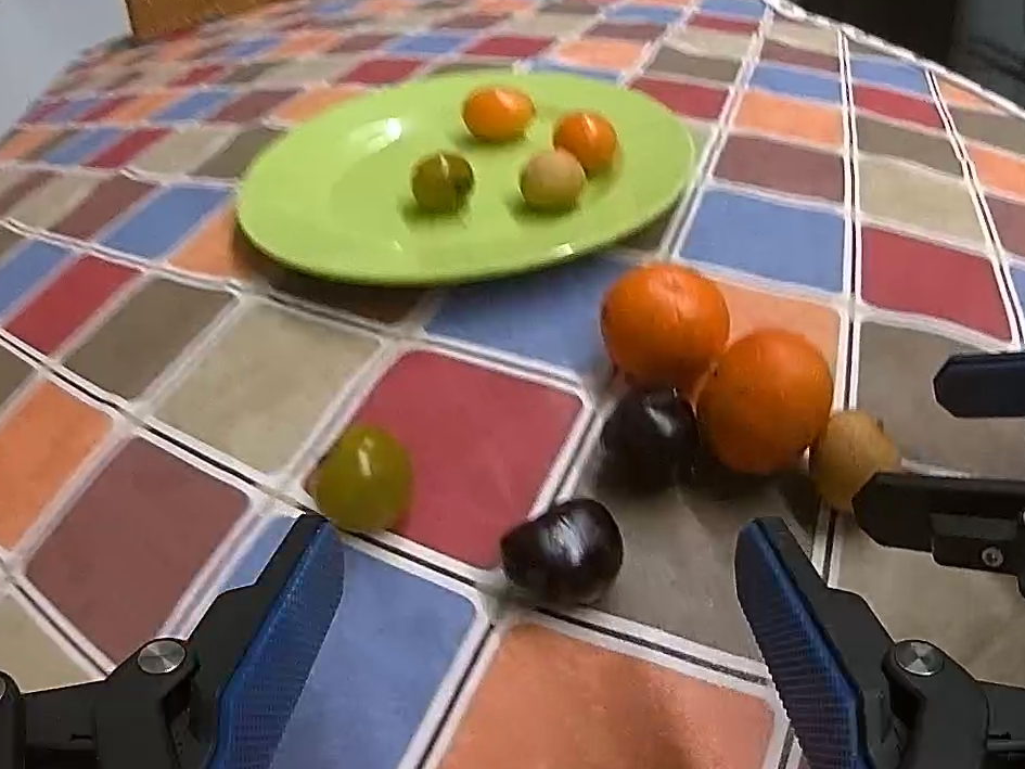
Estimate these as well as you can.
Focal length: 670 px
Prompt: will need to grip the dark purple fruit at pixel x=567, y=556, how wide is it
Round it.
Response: 3 cm

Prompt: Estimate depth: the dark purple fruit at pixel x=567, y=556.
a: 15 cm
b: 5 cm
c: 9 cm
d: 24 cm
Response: a

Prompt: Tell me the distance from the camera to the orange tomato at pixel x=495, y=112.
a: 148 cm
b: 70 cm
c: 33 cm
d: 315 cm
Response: c

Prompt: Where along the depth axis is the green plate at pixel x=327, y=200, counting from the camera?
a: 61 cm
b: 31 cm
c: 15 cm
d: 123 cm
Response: b

